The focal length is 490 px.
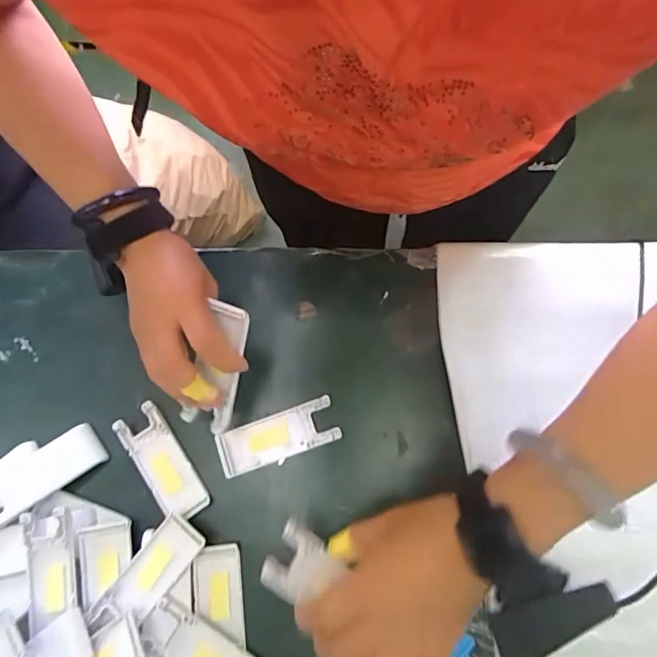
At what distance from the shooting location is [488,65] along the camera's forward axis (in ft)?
0.72

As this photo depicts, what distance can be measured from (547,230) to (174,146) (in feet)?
2.93

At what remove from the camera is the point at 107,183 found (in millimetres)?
376

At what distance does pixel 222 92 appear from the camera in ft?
0.85

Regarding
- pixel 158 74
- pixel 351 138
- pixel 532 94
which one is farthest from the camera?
pixel 351 138

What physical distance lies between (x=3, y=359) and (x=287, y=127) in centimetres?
36.7

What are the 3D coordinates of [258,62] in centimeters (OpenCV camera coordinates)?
(-3.5, -13.4, 24.4)

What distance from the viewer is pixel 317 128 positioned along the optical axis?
274 mm

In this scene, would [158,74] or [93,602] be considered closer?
[158,74]

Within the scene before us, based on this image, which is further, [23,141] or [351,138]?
[23,141]

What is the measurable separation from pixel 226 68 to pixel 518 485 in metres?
0.29

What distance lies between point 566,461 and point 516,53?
0.21m

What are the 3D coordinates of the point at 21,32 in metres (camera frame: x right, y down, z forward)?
(-0.210, -0.203, 0.333)

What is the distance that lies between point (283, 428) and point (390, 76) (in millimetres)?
303

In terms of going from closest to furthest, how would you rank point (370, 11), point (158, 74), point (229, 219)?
point (370, 11)
point (158, 74)
point (229, 219)

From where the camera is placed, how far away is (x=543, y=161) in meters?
0.49

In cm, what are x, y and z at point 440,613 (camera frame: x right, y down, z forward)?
(6.6, 16.8, 28.5)

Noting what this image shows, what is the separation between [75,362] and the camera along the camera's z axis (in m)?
0.46

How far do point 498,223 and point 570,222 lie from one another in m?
0.68

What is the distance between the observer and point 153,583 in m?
0.39

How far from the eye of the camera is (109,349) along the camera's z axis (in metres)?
0.46

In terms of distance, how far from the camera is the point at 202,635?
15.02 inches

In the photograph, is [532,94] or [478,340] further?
[478,340]
